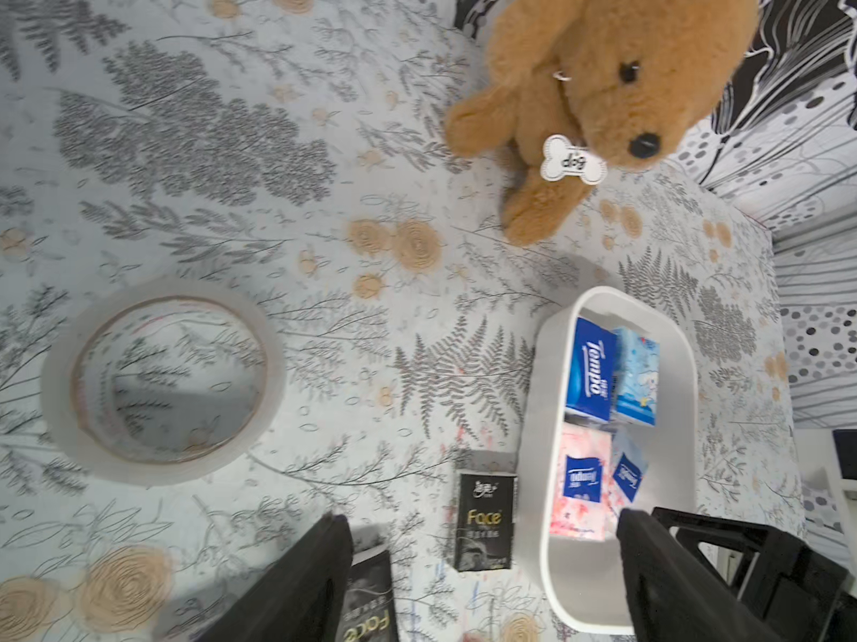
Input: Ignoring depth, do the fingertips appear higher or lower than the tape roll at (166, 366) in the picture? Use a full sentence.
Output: The fingertips are lower in the picture.
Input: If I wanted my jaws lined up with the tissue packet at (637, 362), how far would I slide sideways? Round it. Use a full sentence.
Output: The side offset from the fingertips to the tissue packet at (637, 362) works out to 14 cm right.
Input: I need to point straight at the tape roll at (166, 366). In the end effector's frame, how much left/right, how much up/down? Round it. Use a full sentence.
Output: In the gripper's frame, pointing the fingers straight at the tape roll at (166, 366) calls for a shift of 19 cm left and 3 cm down.
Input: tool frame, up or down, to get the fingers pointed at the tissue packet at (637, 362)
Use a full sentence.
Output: In the gripper frame, the vertical direction toward the tissue packet at (637, 362) is down.
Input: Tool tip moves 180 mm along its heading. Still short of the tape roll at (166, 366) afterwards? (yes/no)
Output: No.
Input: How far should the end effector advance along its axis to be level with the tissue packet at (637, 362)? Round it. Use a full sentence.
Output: The along-axis distance from the fingertips to the tissue packet at (637, 362) works out to 21 cm.
